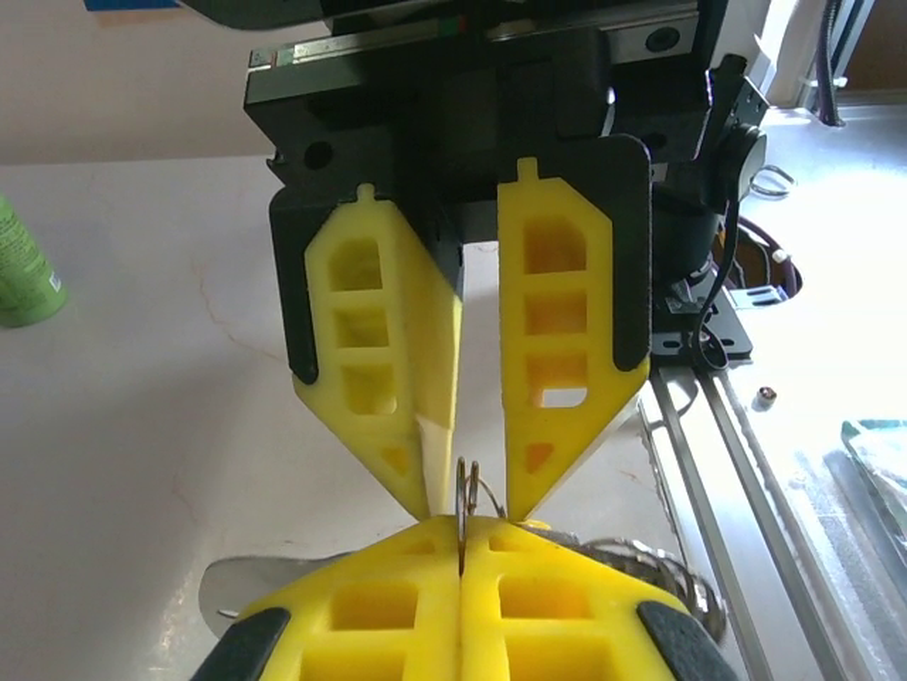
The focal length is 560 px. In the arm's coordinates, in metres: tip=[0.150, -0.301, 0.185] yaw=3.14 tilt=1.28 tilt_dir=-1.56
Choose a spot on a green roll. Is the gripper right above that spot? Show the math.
Green roll: at (33, 291)
Where the gripper would land: below the image
Offset right in the image ≈ -0.316 m
Offset up in the image ≈ 0.273 m
Image right, in the arm's axes = (cos(yaw), sin(yaw)) = (cos(3.14), sin(3.14)) = (-1.000, 0.002)
Image up, in the arm's axes = (-sin(yaw), cos(yaw)) = (-0.002, -1.000)
Move = offset right × image right + offset up × image up = -0.316 × (-1.000, 0.002) + 0.273 × (-0.002, -1.000) = (0.315, -0.274) m
Goal = tip + move = (0.150, -0.301) + (0.315, -0.274) = (0.465, -0.575) m
Length of the move = √(0.315² + (-0.274)²) = 0.417 m
Lined up (within 0.02 m)? 0.417 ≥ 0.02, so no
